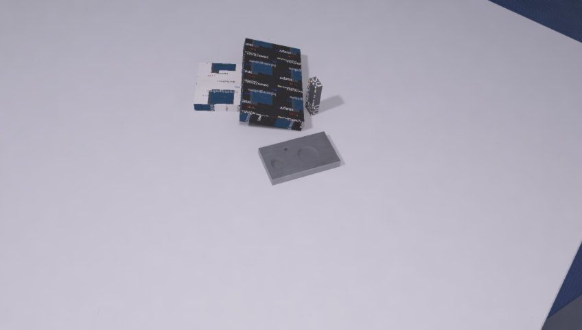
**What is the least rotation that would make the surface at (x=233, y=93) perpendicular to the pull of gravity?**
approx. 0°

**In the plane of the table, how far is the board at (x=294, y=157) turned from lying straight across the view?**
approx. 22°

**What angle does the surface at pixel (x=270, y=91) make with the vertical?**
approx. 78°

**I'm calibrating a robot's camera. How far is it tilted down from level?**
approx. 53°

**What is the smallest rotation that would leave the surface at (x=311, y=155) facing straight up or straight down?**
approx. 0°

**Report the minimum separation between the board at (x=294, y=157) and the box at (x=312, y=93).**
approx. 0.038 m

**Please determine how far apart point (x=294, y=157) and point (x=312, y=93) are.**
approx. 0.090 m

